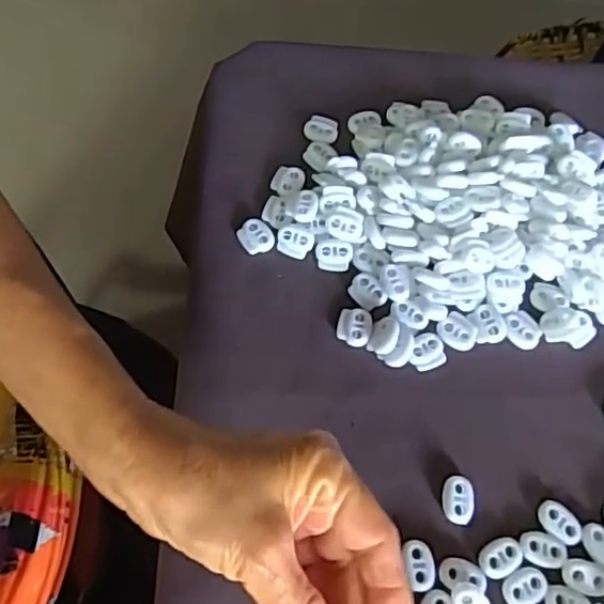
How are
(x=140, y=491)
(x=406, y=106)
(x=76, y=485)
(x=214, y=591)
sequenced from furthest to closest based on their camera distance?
(x=406, y=106) > (x=76, y=485) > (x=214, y=591) > (x=140, y=491)

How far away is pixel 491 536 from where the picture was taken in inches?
13.66

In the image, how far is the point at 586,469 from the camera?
36.6 cm

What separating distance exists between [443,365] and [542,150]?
155 mm

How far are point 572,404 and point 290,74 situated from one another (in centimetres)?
27.4

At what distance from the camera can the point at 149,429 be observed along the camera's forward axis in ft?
0.812

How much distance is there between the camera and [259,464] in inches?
9.81

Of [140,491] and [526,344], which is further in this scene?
[526,344]

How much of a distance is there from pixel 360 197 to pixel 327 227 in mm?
28

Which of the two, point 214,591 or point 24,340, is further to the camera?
point 214,591

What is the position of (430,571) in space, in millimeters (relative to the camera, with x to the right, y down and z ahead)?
(62, 130, 338)

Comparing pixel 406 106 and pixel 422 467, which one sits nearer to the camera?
pixel 422 467

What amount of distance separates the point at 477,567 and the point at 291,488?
0.453 feet

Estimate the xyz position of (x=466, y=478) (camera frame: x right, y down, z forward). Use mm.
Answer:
(84, 89, 354)

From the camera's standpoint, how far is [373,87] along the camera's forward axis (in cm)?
43.7

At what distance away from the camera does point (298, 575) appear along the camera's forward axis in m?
0.249

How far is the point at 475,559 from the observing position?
0.342 m

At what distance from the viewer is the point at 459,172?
1.309ft

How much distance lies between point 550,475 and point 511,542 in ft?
0.140

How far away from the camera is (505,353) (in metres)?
0.385

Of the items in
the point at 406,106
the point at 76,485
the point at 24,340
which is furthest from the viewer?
the point at 406,106

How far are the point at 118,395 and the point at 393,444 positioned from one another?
165 millimetres

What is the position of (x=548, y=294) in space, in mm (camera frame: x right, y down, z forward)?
(145, -6, 397)
